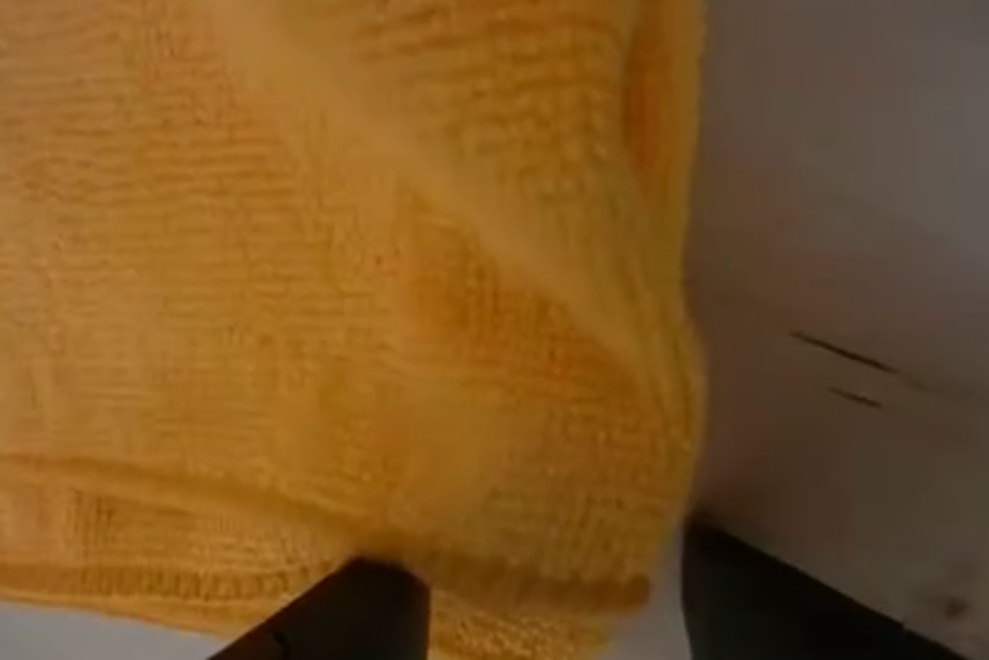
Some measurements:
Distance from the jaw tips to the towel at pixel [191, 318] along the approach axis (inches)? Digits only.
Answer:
0.3
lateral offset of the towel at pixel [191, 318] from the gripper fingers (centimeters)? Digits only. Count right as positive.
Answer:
-5.1
